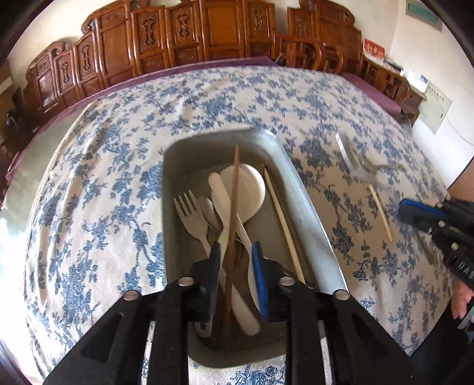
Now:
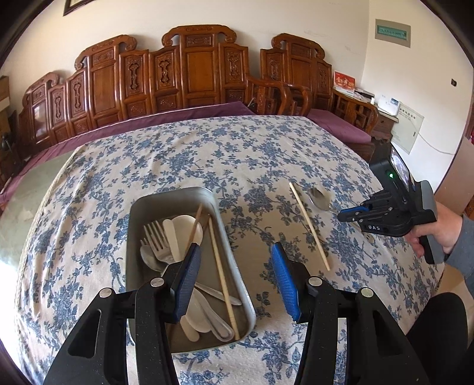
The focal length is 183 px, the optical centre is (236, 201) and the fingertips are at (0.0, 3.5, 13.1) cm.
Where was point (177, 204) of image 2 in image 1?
[226, 150]
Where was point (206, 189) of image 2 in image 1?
[262, 131]
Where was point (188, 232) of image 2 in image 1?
[244, 185]
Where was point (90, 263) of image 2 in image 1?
[105, 233]
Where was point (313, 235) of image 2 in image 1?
[374, 199]
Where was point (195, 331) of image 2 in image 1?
[253, 320]
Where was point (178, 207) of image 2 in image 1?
[225, 154]
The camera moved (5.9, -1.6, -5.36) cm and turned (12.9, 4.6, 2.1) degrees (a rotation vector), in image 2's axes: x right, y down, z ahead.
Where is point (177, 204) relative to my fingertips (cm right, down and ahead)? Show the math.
Same point in image 1: (226, 150)
Lens distortion: small
With the camera's turn undone = (226, 150) rotated by (-12.9, -4.6, -2.1) degrees = (211, 193)
Parallax in x = 211 − 177 = 34 px
Pixels from centre = 211 − 236 = -25 px
Depth = (focal length × move right − pixels from centre × move ahead) ÷ parallax = (183 × 5.9 − (-25) × (-5.36)) ÷ 34 = (1079.7 − 134) ÷ 34 = 945.7 ÷ 34 = 27.8 cm
Right of the camera ≈ -9.3 cm
Down from the camera ≈ 0.5 cm
Offset = (right, down, depth) − fingertips = (-9.3, 0.5, 27.8) − (0.0, 3.5, 13.1) = (-9.3, -3.0, 14.7) cm
Between the fingers? no
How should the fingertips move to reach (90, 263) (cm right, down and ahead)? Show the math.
Same point in image 1: (105, 233)
Lens distortion: too large to triangulate
Depth by eye ≈ 20.5 cm
Right of the camera ≈ -23.0 cm
Down from the camera ≈ 9.8 cm
Offset = (right, down, depth) − fingertips = (-23.0, 9.8, 20.5) − (0.0, 3.5, 13.1) = (-23.0, 6.3, 7.4) cm
Between the fingers? no
